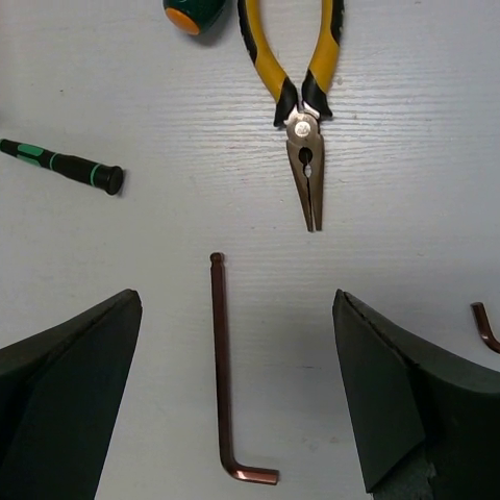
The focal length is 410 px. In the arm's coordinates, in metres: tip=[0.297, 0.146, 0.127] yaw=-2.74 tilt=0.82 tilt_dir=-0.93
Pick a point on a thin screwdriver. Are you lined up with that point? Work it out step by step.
Thin screwdriver: pixel (105, 177)
Where the gripper would land if it went straight down: (287, 265)
Offset right in the image ≈ -0.118 m
Offset up in the image ≈ 0.055 m
Image right, in the arm's axes = (cos(yaw), sin(yaw)) = (cos(-2.74), sin(-2.74)) = (-0.920, -0.391)
Image up, in the arm's axes = (-sin(yaw), cos(yaw)) = (0.391, -0.920)
Move = offset right × image right + offset up × image up = -0.118 × (-0.920, -0.391) + 0.055 × (0.391, -0.920) = (0.130, -0.004) m
Target = tip + move = (0.297, 0.146) + (0.130, -0.004) = (0.427, 0.142) m
Length of the move = √(0.130² + (-0.004)²) = 0.130 m
Lined up (within 0.02 m)? 0.130 ≥ 0.02, so no
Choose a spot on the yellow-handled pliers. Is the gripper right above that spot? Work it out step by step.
Yellow-handled pliers: pixel (300, 117)
Where the gripper would land if it went straight down: (287, 265)
Offset right in the image ≈ 0.008 m
Offset up in the image ≈ 0.089 m
Image right, in the arm's axes = (cos(yaw), sin(yaw)) = (cos(-2.74), sin(-2.74)) = (-0.920, -0.391)
Image up, in the arm's axes = (-sin(yaw), cos(yaw)) = (0.391, -0.920)
Move = offset right × image right + offset up × image up = 0.008 × (-0.920, -0.391) + 0.089 × (0.391, -0.920) = (0.027, -0.085) m
Target = tip + move = (0.297, 0.146) + (0.027, -0.085) = (0.324, 0.061) m
Length of the move = √(0.027² + (-0.085)²) = 0.089 m
Lined up (within 0.02 m)? 0.089 ≥ 0.02, so no
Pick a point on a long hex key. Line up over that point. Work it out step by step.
Long hex key: pixel (251, 474)
Where the gripper would land if it went straight down: (287, 265)
Offset right in the image ≈ -0.023 m
Offset up in the image ≈ -0.146 m
Image right, in the arm's axes = (cos(yaw), sin(yaw)) = (cos(-2.74), sin(-2.74)) = (-0.920, -0.391)
Image up, in the arm's axes = (-sin(yaw), cos(yaw)) = (0.391, -0.920)
Move = offset right × image right + offset up × image up = -0.023 × (-0.920, -0.391) + (-0.146) × (0.391, -0.920) = (-0.036, 0.143) m
Target = tip + move = (0.297, 0.146) + (-0.036, 0.143) = (0.261, 0.289) m
Length of the move = √((-0.036)² + 0.143²) = 0.147 m
Already lined up (within 0.02 m)? 0.147 ≥ 0.02, so no
